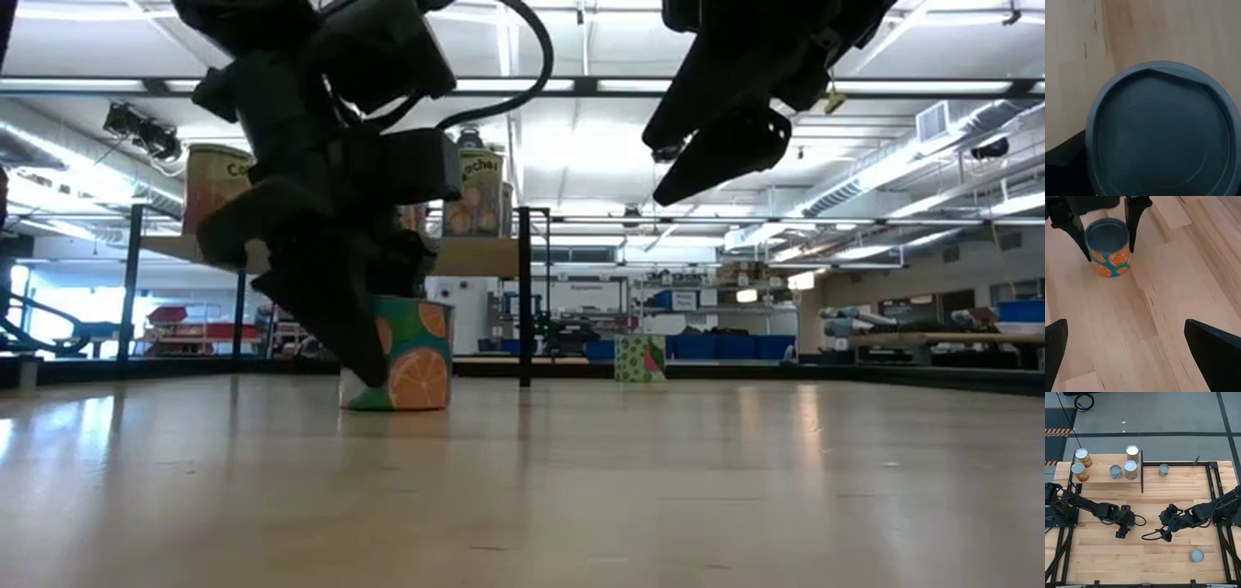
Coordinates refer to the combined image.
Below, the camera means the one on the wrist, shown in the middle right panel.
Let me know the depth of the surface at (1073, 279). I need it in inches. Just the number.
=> 10.6
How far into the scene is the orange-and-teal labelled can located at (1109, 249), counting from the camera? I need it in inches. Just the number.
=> 9.3
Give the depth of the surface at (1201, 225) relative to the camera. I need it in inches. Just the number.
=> 13.0
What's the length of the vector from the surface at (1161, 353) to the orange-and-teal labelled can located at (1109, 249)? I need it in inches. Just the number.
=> 6.0
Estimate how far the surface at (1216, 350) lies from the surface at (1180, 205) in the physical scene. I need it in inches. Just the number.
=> 13.0
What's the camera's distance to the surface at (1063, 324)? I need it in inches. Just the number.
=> 3.6
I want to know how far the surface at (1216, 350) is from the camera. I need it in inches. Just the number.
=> 3.4
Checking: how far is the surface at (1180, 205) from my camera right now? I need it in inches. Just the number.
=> 13.8
